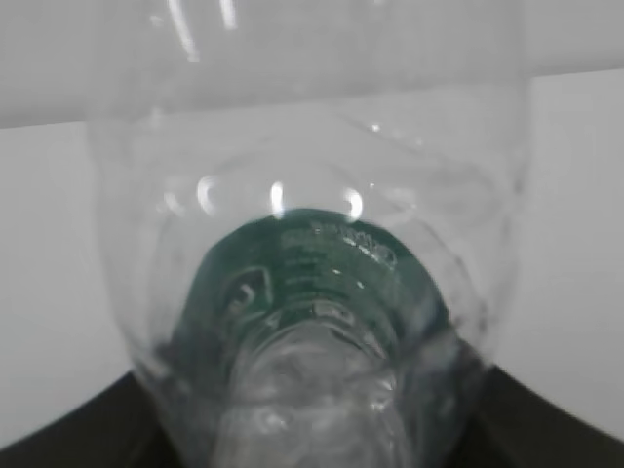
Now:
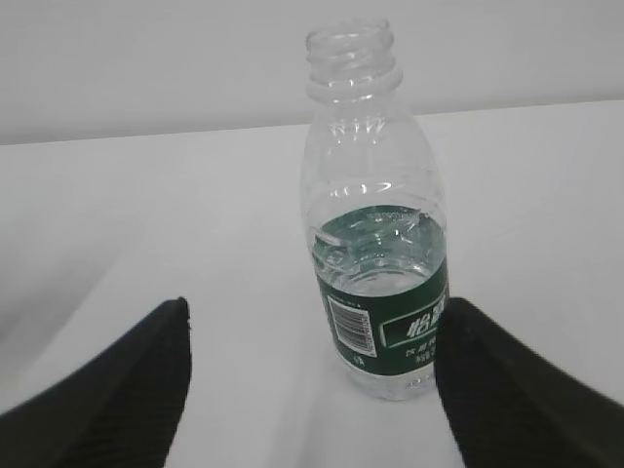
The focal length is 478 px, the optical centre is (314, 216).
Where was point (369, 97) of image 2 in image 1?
out of view
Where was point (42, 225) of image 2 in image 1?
out of view
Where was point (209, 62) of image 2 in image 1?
[49, 26]
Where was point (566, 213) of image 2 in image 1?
[580, 240]
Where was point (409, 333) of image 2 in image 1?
out of view
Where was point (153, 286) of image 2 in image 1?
out of view
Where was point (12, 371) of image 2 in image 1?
out of view
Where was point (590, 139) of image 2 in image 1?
[585, 124]
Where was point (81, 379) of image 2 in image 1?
on the gripper
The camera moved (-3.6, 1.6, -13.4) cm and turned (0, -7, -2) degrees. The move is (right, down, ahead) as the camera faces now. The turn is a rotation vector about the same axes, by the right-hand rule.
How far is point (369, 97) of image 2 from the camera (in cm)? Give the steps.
Same point in image 1: out of view, so can't triangulate
Depth by eye ≈ 15.4 cm
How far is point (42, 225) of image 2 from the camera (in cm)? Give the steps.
Same point in image 1: out of view, so can't triangulate
Depth by eye ≈ 43.2 cm
